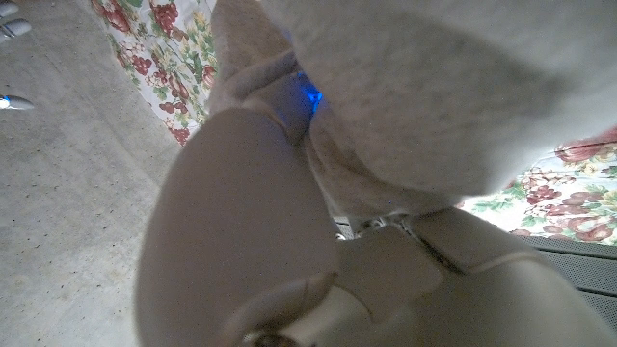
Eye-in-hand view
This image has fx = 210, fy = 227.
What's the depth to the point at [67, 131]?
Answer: Approx. 0.609 metres.
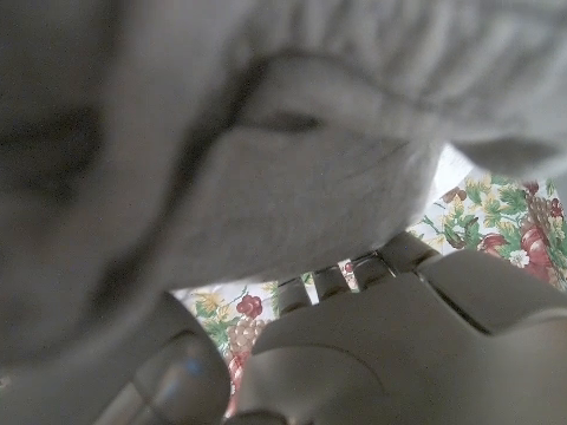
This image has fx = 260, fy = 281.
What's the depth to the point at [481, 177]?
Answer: Approx. 0.445 metres.
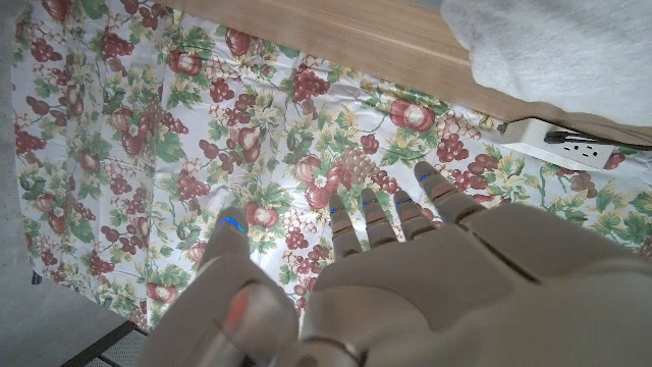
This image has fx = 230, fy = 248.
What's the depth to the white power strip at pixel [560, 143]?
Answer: Approx. 0.377 metres.
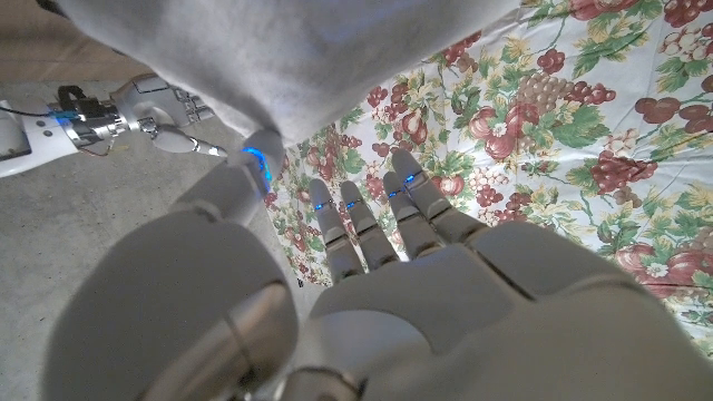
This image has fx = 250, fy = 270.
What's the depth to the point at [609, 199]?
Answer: Approx. 0.512 metres.
